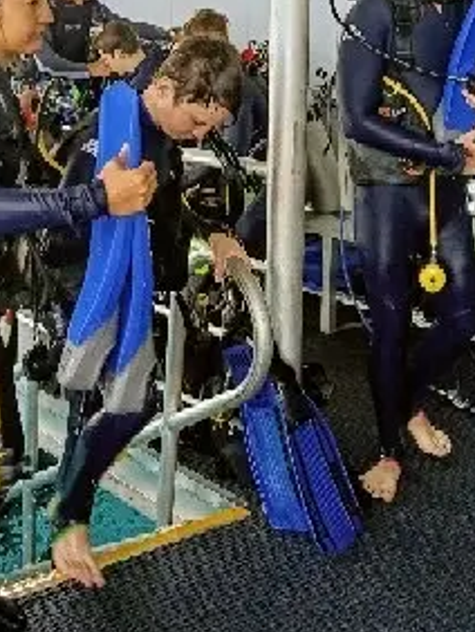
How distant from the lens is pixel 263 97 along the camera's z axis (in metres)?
5.81

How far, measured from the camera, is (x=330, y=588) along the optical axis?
113 inches

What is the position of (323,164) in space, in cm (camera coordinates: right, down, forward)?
(40, -70, 509)

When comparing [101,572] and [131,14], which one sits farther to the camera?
[131,14]

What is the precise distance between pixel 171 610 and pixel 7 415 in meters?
0.68

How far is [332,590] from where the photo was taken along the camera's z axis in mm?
2855

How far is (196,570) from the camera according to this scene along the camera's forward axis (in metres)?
2.91

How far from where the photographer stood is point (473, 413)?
161 inches

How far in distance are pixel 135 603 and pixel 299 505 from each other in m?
0.57

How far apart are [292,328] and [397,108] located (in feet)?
2.62

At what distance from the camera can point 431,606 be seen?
2.81 meters

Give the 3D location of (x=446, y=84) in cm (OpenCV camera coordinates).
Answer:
(60, -67, 315)

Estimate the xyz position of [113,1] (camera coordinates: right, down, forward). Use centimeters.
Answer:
(-96, -244, 838)

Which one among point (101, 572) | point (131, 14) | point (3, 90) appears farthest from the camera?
point (131, 14)

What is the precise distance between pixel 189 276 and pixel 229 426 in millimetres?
817

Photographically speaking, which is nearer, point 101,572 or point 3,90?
point 3,90

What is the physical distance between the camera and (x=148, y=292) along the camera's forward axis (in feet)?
8.01

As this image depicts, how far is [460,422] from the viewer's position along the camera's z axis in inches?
158

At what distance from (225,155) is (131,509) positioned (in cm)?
188

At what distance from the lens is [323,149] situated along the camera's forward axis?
17.0ft

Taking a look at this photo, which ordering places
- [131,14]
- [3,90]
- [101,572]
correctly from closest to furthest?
[3,90] < [101,572] < [131,14]

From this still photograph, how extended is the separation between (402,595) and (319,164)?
263cm
